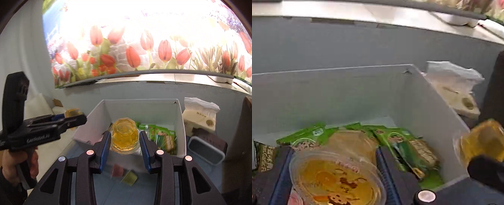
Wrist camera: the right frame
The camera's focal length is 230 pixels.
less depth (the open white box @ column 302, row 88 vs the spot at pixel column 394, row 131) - The open white box @ column 302, row 88.
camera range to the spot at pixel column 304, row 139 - 0.328 m.
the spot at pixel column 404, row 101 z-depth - 0.409 m.
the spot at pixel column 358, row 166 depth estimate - 0.106 m.
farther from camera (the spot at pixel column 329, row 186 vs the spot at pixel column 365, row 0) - The spot at pixel column 365, row 0.
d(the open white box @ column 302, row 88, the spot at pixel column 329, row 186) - 0.221 m.
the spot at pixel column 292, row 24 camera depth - 0.404 m.
